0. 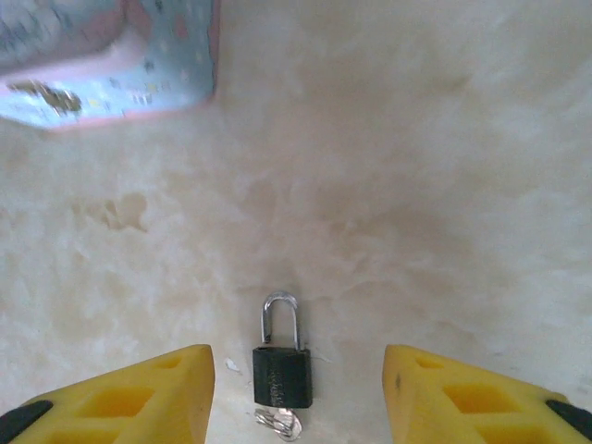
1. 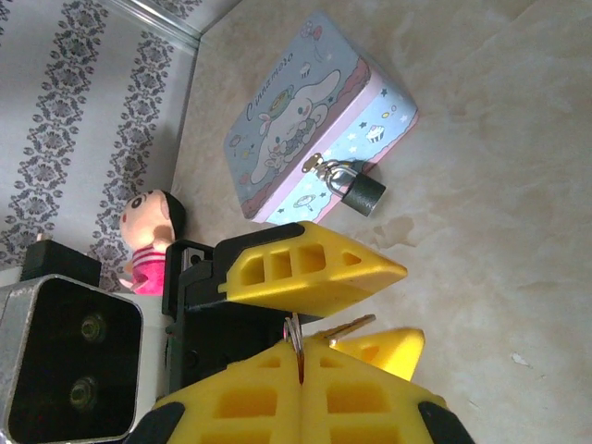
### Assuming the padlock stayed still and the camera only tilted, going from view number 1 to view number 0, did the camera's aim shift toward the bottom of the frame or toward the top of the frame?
toward the top of the frame

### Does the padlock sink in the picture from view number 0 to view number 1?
no

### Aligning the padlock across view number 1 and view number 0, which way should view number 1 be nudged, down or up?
down

